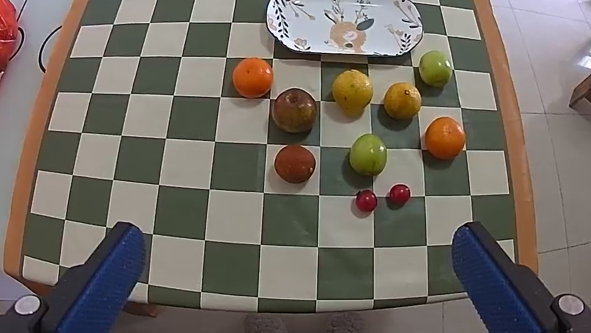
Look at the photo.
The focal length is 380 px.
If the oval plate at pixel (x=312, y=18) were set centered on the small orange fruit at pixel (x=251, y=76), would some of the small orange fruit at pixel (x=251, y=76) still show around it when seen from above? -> no
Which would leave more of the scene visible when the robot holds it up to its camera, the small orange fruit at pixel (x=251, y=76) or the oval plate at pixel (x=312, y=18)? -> the small orange fruit
